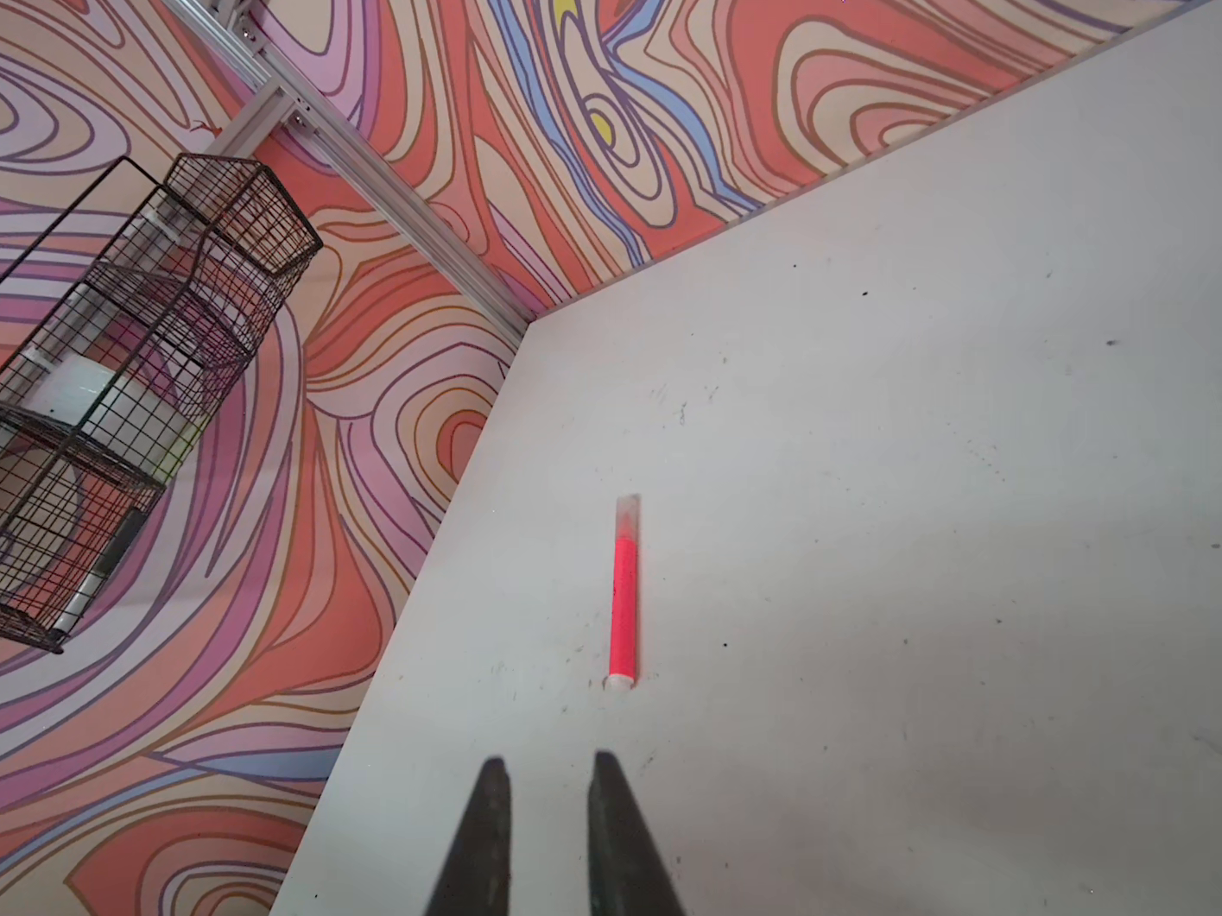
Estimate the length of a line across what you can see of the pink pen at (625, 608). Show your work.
Physical size ≈ 13.4 cm
Endpoints: (620, 688), (633, 495)
Size in pixels = √((633 - 620)² + (688 - 495)²) = 193 px
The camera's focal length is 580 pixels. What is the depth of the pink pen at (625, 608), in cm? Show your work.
Distance = focal length × physical size / size in pixels = 580 × 13.4 / 193 = 40.3 cm
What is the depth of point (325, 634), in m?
0.62
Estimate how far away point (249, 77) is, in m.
0.63
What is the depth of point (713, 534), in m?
0.37
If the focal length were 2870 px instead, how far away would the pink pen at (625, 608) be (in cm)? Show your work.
Distance = focal length × physical size / size in pixels = 2870 × 13.4 / 193 = 199.3 cm
